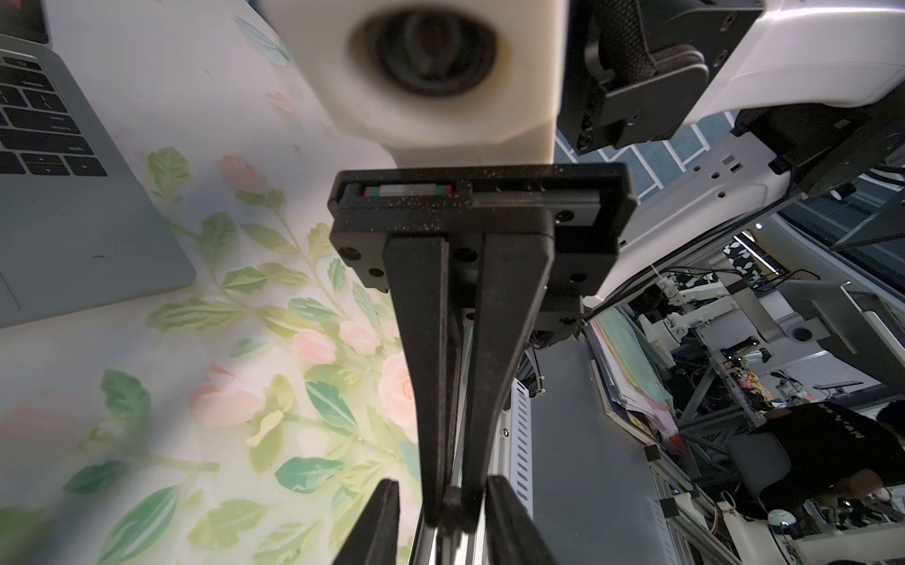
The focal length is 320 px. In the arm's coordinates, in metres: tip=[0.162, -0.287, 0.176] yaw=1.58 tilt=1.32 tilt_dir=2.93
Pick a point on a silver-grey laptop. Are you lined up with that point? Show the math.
Silver-grey laptop: at (72, 220)
Spot straight below the gripper: (418, 491)
Error right in the image ≈ -0.177 m
Error up in the image ≈ 0.147 m
Image right, in the arm's axes = (cos(yaw), sin(yaw)) = (cos(1.58), sin(1.58)) = (-0.009, 1.000)
Image up, in the arm's axes = (-sin(yaw), cos(yaw)) = (-1.000, -0.009)
Move = error right * image right + error up * image up = -0.177 * (-0.009, 1.000) + 0.147 * (-1.000, -0.009) = (-0.145, -0.178) m
New position = tip + move = (0.162, -0.287) + (-0.145, -0.178) = (0.017, -0.465) m
Distance to move = sqrt((-0.145)^2 + (-0.178)^2) = 0.230 m
Lined up (within 0.02 m)? 0.230 >= 0.02, so no
